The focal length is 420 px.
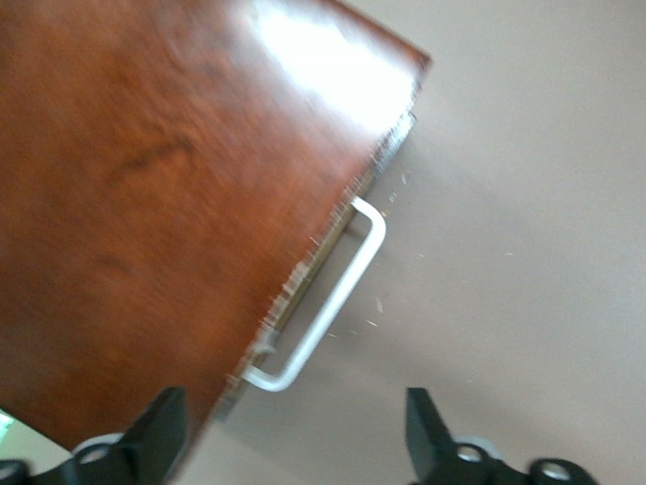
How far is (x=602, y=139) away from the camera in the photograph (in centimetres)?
42.4

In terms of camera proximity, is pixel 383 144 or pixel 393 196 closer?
pixel 383 144

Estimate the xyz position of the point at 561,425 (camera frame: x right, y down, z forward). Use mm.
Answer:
(269, 207, 463)

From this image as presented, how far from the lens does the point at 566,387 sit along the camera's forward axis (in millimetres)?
457

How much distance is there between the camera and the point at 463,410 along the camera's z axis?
47.2 centimetres

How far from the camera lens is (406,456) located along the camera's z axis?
486 mm

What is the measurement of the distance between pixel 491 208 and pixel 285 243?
281 mm

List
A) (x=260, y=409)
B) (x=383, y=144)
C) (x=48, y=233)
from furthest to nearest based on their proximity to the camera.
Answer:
(x=260, y=409)
(x=48, y=233)
(x=383, y=144)

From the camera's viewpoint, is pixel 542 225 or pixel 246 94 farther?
pixel 542 225

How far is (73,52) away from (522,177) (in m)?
0.410

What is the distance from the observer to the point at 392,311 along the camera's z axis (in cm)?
46.7

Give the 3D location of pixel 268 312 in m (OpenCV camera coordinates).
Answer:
(-0.034, 0.044, 0.259)

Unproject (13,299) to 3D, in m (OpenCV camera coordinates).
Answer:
(-0.208, 0.038, 0.274)

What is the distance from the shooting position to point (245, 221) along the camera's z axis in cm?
25.3

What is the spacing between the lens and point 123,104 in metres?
0.250

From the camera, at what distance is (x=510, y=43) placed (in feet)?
1.384

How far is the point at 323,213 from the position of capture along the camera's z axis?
0.809 ft

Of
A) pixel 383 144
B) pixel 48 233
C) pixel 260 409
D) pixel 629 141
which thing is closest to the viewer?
pixel 383 144

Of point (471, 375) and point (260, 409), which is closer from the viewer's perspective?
point (471, 375)

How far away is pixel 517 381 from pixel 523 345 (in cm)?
4.3

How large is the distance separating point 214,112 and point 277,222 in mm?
75

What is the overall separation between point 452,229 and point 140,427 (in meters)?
0.387

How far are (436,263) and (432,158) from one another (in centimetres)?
11.3
